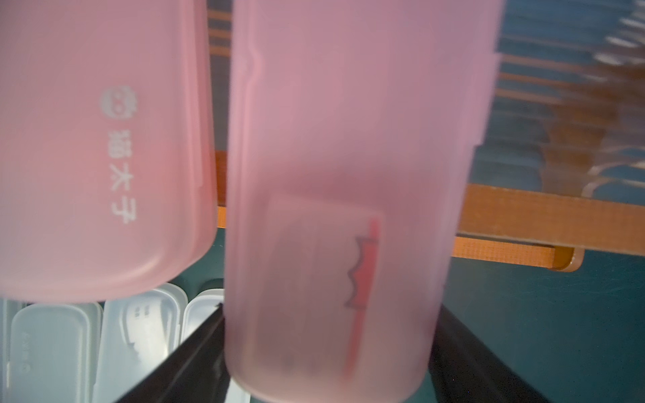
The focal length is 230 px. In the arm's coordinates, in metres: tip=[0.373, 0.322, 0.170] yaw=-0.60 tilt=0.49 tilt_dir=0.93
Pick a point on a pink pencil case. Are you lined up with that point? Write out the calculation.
Pink pencil case: pixel (108, 200)
Going straight down, the gripper lands at: (333, 327)
Gap right in the image ≈ -0.074 m
Gap up in the image ≈ 0.049 m
Image right, in the arm's axes = (cos(yaw), sin(yaw)) = (cos(-0.60), sin(-0.60)) = (0.825, -0.565)
Image up, in the arm's axes = (-sin(yaw), cos(yaw)) = (0.565, 0.825)
Move = gap right × image right + gap up × image up = -0.074 × (0.825, -0.565) + 0.049 × (0.565, 0.825) = (-0.033, 0.082) m
Target = tip + move = (0.373, 0.322) + (-0.033, 0.082) = (0.340, 0.404) m
Length of the move = √((-0.033)² + 0.082²) = 0.088 m
Lined up (within 0.02 m)? 0.088 ≥ 0.02, so no
